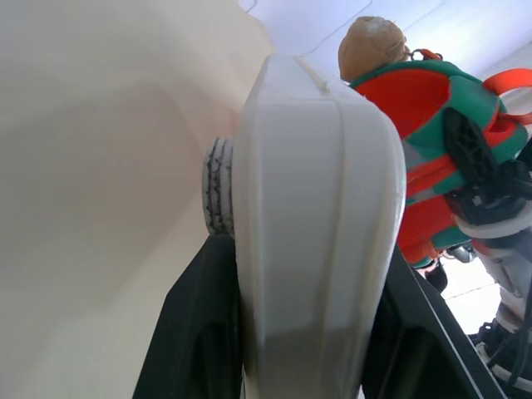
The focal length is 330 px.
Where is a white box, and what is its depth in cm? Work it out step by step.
Pixel: (316, 209)
Opposite edges: (234, 226), (398, 226)
Size in pixels = 398 - 234 = 164 px
Real size ≈ 2.8 cm
Depth = focal length × real size / size in pixels = 330 × 2.8 / 164 = 5.6 cm
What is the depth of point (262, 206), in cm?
5.3
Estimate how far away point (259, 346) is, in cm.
6.0
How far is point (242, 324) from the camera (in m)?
0.062
